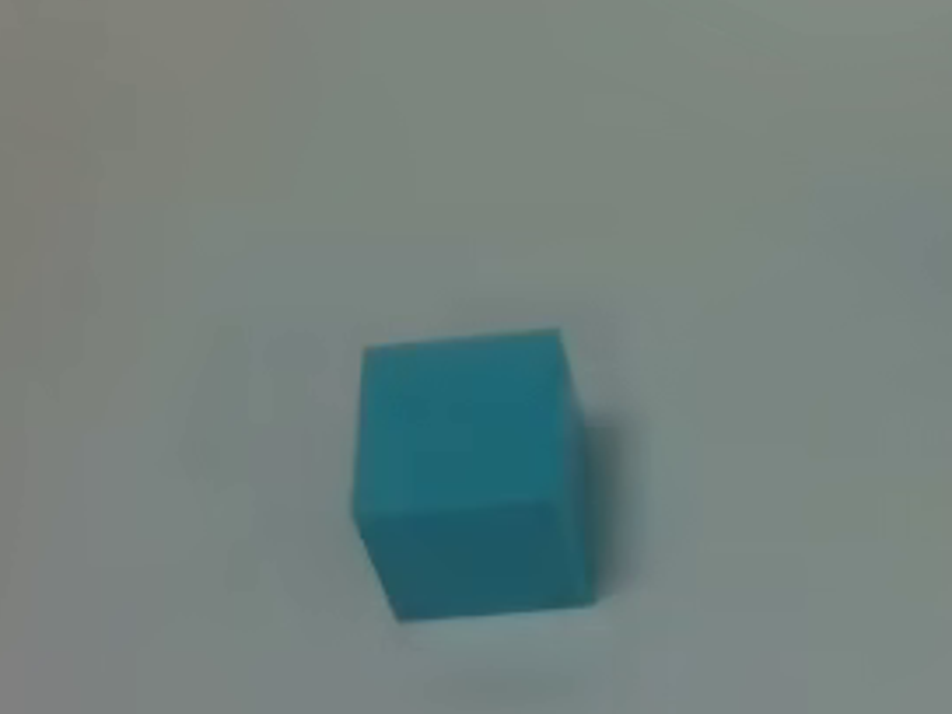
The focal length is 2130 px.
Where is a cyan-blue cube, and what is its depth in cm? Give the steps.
Position in the image: (474, 470)
Opposite edges: (459, 337), (484, 612)
Size in the image = sqrt((484 - 459)**2 + (612 - 337)**2) = 276 px
Physical size ~ 5.3 cm
Depth = focal length * physical size / size in the image = 2130 * 5.3 / 276 = 40.9 cm
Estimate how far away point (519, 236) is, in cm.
47.7
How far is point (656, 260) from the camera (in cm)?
46.8
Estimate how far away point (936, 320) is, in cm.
45.0
